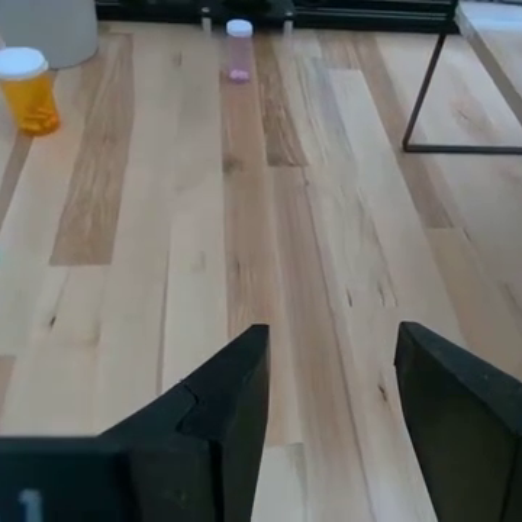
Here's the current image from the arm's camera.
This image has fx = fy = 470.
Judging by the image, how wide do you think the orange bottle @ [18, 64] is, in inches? 1.7 inches
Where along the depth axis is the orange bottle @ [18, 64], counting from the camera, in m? 0.405 meters
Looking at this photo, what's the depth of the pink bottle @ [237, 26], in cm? 49.8 centimeters
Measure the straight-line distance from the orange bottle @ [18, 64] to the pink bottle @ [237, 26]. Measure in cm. 21.7 centimeters
